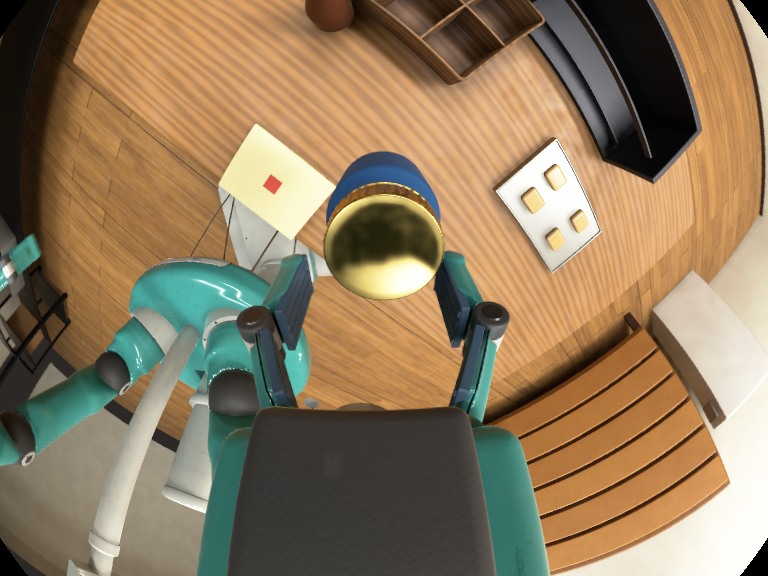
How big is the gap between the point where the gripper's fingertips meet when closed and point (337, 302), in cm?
146.7

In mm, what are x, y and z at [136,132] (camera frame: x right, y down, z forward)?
(-1333, -838, 885)

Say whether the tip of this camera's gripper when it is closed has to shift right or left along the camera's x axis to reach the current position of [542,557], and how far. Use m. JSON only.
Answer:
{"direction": "right", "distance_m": 0.035}

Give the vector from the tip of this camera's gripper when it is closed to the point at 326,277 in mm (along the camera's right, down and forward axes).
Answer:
(-306, -54, 1337)

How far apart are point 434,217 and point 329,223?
4.1 centimetres

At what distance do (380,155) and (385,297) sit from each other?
84 millimetres

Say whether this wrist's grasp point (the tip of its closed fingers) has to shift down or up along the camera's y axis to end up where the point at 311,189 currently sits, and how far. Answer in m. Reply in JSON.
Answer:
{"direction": "up", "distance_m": 0.145}

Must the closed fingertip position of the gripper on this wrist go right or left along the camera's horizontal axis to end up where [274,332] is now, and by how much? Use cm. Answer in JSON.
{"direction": "left", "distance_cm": 3.8}

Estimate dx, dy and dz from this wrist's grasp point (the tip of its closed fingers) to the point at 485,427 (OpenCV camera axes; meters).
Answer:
(0.029, 0.034, -0.082)

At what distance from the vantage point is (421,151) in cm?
36.2

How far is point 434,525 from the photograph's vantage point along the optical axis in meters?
0.02

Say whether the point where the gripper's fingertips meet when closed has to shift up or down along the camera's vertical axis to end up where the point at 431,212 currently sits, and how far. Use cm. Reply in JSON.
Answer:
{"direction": "up", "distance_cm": 2.7}

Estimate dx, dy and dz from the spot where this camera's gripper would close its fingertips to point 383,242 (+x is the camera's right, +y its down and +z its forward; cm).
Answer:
(0.5, -1.6, -2.7)

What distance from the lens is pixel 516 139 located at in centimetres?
34.4

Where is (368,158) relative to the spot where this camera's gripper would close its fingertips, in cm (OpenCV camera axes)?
(-0.3, -7.1, 0.8)

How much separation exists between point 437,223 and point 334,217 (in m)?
0.04

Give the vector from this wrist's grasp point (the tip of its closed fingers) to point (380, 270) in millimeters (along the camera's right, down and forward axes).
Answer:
(4, -5, -19)

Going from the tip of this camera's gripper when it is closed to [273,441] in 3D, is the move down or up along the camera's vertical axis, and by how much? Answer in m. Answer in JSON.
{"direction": "down", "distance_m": 0.023}

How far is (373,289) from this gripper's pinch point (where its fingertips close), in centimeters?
1.4

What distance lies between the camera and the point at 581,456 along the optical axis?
54.37 inches
